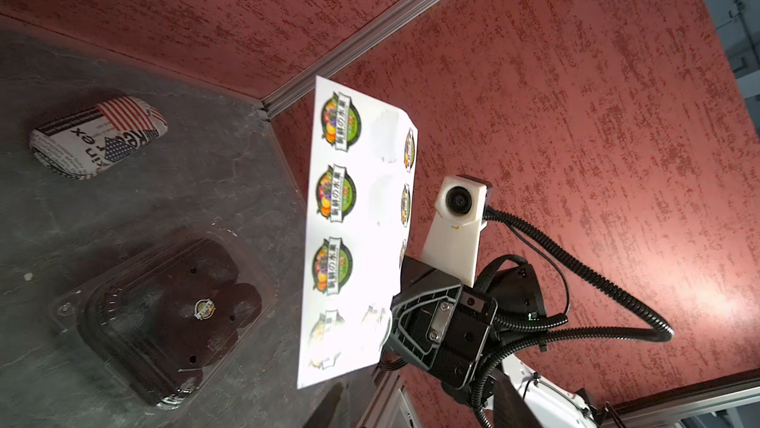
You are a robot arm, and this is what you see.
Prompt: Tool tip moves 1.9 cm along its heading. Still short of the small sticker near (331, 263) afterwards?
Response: Yes

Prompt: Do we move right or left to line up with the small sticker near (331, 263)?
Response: Left

